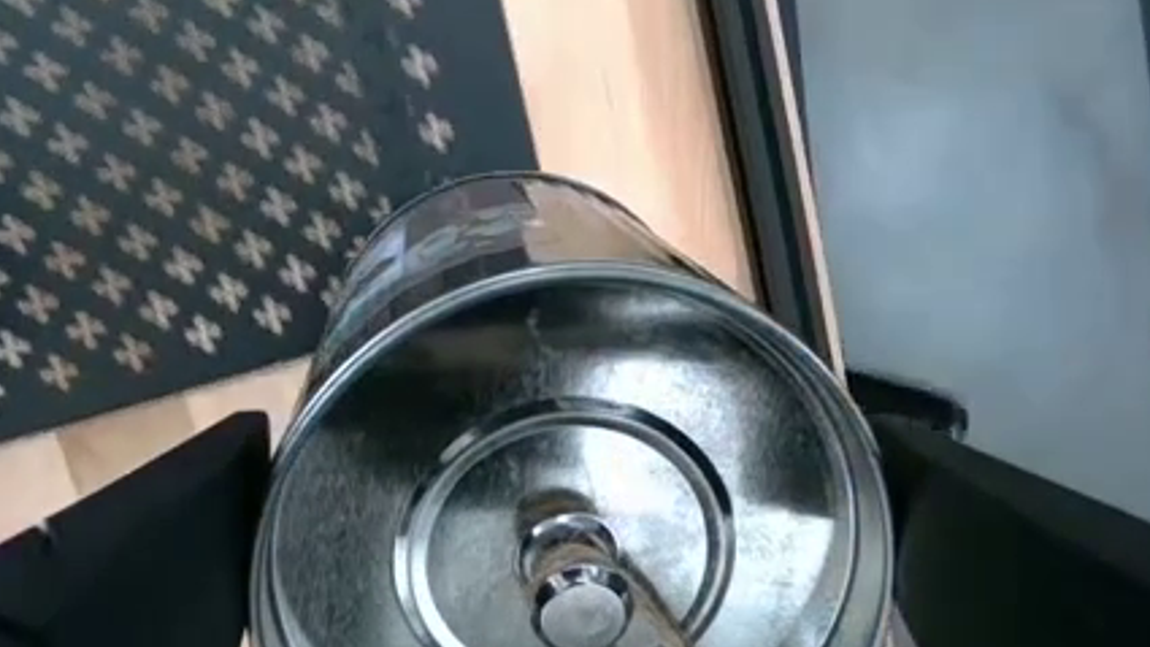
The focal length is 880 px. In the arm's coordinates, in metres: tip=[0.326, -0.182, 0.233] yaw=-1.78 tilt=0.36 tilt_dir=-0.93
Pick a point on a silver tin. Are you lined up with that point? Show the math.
Silver tin: pixel (547, 380)
Where the gripper would land: (581, 462)
Gap right in the picture ≈ -0.008 m
Gap up in the picture ≈ 0.013 m
Picture right, in the arm's axes = (cos(yaw), sin(yaw)) = (cos(-1.78), sin(-1.78)) = (-0.208, -0.978)
Picture up, in the arm's axes = (-sin(yaw), cos(yaw)) = (0.978, -0.208)
Move = gap right · picture right + gap up · picture up = -0.008 · (-0.208, -0.978) + 0.013 · (0.978, -0.208) = (0.014, 0.005) m
Goal = tip + move = (0.326, -0.182) + (0.014, 0.005) = (0.340, -0.177) m
Length of the move = √(0.014² + 0.005²) = 0.015 m
Lined up (within 0.02 m)? 0.015 < 0.02, so yes
